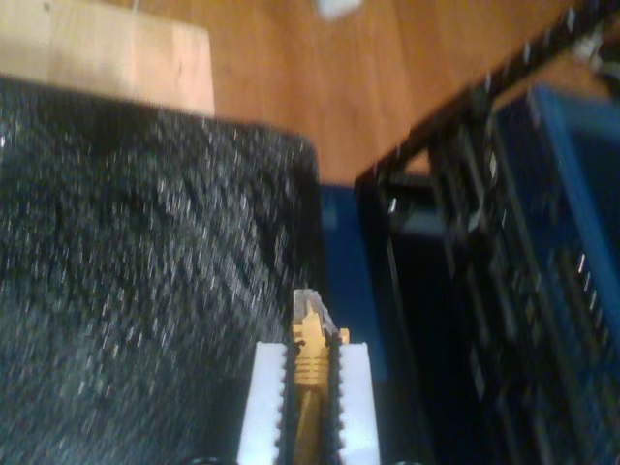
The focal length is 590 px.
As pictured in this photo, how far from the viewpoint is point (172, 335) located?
1.628ft

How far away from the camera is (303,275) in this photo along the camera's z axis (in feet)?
1.910

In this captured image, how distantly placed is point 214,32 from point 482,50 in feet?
3.747

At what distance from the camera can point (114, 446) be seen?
0.445 metres

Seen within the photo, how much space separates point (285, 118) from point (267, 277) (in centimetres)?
115.9

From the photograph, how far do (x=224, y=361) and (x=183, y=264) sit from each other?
0.302 ft

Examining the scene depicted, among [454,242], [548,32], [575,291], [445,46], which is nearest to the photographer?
[575,291]

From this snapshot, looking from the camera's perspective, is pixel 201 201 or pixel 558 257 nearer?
pixel 558 257

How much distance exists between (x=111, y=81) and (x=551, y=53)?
45.9cm

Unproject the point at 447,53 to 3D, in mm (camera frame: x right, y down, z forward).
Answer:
(475, -647, 2171)

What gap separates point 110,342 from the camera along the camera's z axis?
469mm

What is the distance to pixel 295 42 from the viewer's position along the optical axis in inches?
70.54

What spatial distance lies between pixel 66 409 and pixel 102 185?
0.184 m

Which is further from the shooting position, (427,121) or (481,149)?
(427,121)

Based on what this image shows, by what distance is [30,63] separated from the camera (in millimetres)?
627

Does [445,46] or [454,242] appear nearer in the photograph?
[454,242]

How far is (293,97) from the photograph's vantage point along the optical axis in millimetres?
1706

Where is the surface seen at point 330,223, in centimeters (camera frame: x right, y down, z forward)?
(1.6, -0.8, 68.1)

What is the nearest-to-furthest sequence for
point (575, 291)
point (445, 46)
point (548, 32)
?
1. point (575, 291)
2. point (548, 32)
3. point (445, 46)

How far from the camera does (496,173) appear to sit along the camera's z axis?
0.510 meters

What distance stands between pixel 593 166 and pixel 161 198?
0.371m

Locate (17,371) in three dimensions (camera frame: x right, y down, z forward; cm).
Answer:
(-21.6, 10.2, 43.0)

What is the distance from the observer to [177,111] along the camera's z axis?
1.882ft
